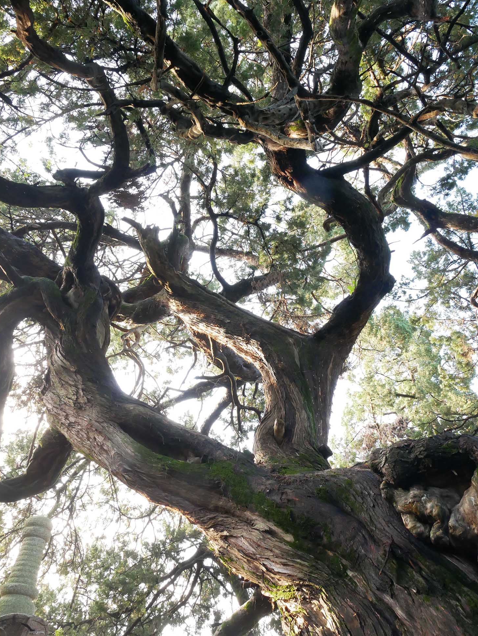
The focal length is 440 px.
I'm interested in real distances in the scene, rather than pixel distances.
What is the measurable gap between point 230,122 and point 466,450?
3692 millimetres

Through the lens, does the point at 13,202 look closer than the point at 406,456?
No

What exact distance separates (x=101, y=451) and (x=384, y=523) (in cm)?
213

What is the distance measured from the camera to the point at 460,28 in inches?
198

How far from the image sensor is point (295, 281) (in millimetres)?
5743

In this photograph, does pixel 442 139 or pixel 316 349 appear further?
pixel 316 349

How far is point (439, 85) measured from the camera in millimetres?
4949

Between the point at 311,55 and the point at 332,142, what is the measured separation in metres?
1.26

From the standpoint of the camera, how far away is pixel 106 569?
6.91m

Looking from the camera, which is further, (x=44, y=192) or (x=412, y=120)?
(x=44, y=192)

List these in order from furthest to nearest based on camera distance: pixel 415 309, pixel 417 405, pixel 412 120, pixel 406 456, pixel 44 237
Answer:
pixel 417 405
pixel 415 309
pixel 44 237
pixel 412 120
pixel 406 456

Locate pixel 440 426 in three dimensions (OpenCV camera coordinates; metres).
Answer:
(3.28, 1.77, 7.18)

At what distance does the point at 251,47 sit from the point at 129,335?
4175 mm

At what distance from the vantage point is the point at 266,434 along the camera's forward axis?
3941mm

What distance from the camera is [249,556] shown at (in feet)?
8.76

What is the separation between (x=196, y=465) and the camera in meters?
3.14

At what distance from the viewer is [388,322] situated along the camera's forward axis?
834cm

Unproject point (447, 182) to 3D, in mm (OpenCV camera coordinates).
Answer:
(2908, -1888, 6124)

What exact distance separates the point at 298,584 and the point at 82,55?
4.00 m

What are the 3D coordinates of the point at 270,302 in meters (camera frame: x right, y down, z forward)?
(0.47, -0.23, 6.63)

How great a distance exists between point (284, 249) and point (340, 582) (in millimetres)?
4097

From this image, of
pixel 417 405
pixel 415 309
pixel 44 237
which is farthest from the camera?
pixel 417 405

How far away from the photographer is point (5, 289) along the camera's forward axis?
6171 millimetres
